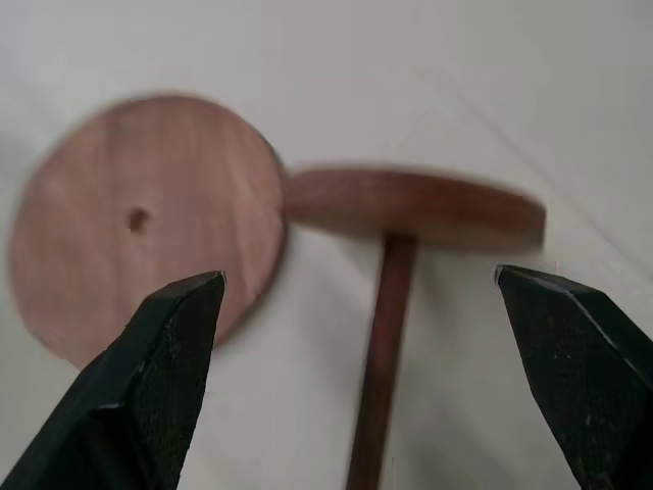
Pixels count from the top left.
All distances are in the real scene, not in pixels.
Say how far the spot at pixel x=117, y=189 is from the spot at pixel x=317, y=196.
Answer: Around 14.4 cm.
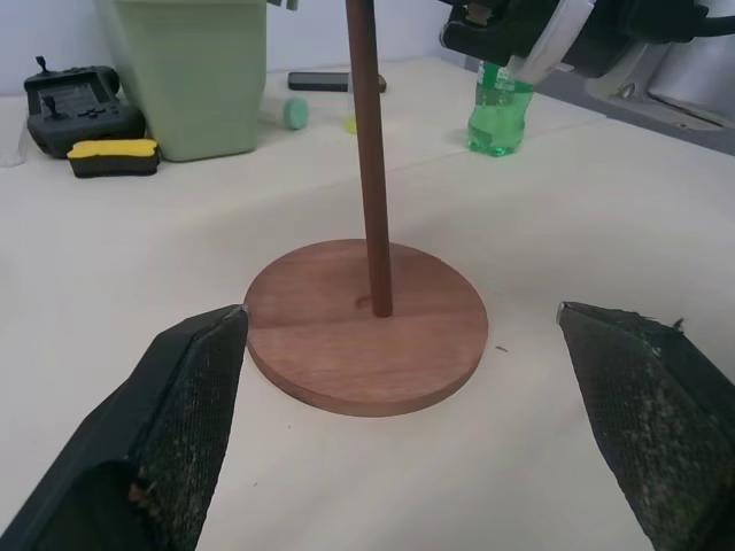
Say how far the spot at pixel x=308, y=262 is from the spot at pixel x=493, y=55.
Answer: Around 17.0 cm.
